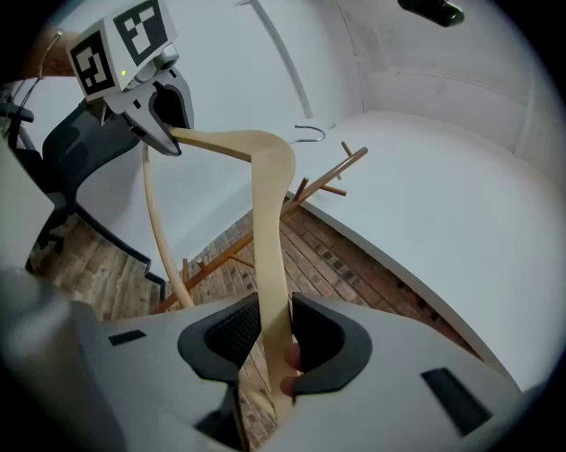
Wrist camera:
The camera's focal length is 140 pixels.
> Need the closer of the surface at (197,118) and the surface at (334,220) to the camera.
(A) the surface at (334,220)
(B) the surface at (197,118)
A
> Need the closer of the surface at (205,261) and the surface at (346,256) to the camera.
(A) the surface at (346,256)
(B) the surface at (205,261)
A
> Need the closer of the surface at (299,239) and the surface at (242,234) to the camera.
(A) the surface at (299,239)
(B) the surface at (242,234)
A
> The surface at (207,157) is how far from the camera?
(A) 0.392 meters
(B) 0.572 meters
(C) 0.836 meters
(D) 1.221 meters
C
